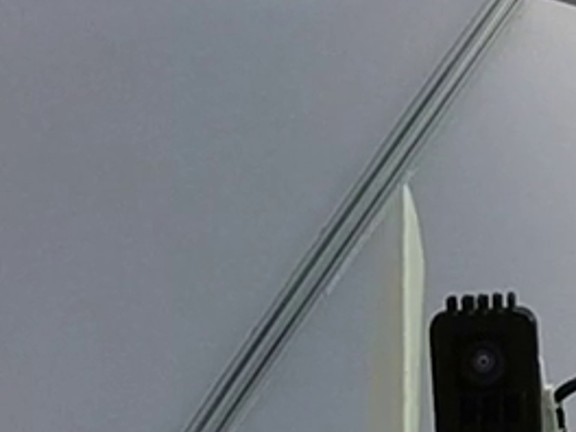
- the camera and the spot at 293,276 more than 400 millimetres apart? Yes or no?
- Yes.
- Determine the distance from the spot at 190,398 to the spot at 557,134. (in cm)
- Approx. 54.4 centimetres.
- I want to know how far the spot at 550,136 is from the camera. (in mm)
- Approx. 846 millimetres.
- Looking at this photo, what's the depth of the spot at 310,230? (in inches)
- Approx. 35.6 inches.
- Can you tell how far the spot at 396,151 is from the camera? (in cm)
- Approx. 93.4 centimetres.
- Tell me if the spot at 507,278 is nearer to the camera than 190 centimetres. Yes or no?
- Yes.
